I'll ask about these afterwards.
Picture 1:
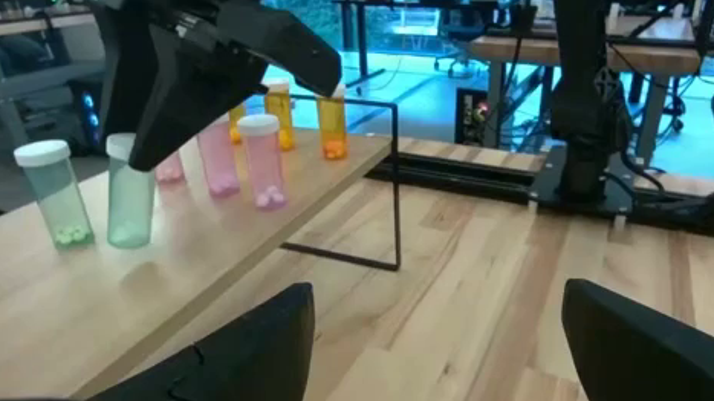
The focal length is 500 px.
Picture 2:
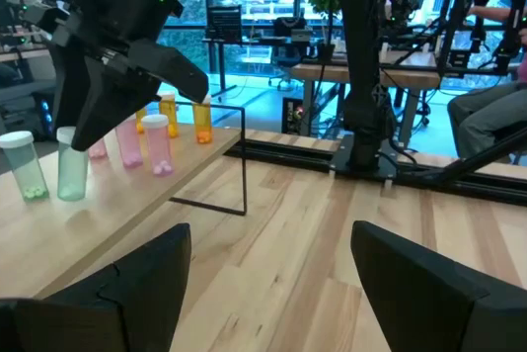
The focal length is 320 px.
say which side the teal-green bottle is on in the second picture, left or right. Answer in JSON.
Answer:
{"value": "left"}
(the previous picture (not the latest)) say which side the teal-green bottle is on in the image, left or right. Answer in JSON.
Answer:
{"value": "left"}
